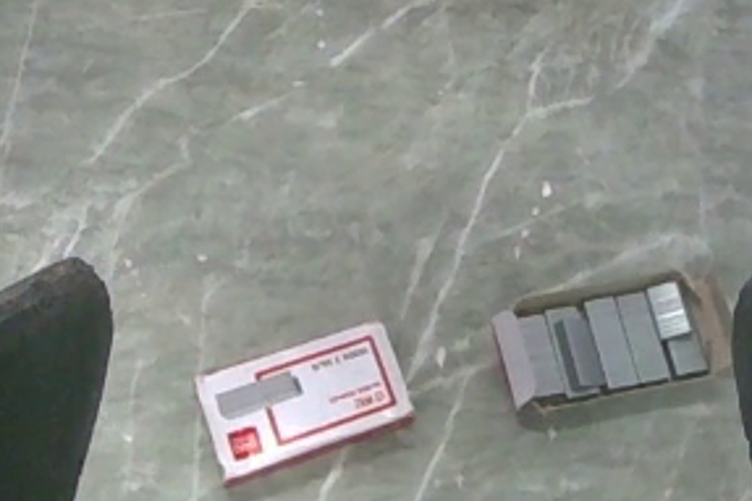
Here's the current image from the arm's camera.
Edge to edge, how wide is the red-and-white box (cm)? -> 3.6
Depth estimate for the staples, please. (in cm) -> 42.4
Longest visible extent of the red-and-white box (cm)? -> 6.7
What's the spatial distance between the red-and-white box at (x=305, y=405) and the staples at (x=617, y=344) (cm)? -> 11.8
